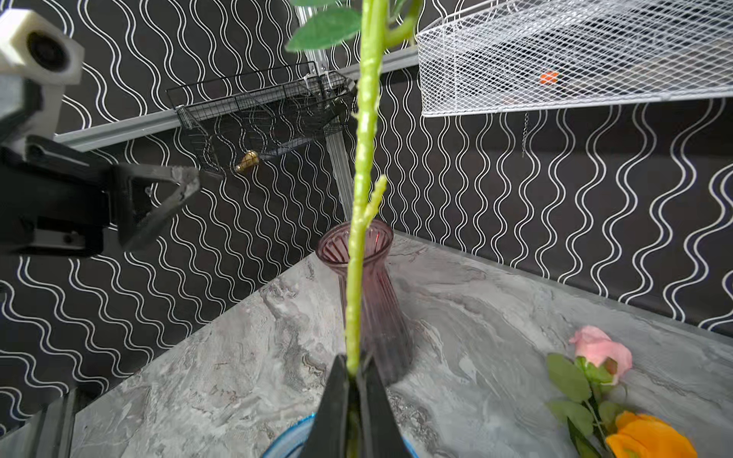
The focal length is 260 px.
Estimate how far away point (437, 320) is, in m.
0.455
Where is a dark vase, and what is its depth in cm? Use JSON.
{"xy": [385, 336], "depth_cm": 34.7}
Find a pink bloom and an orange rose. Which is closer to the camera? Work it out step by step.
Pink bloom: at (596, 347), depth ~ 31.9 cm
Orange rose: at (645, 437), depth ~ 24.8 cm
Comparison: 24.8 < 31.9
Closer: orange rose
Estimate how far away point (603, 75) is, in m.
0.257
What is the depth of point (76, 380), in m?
0.487
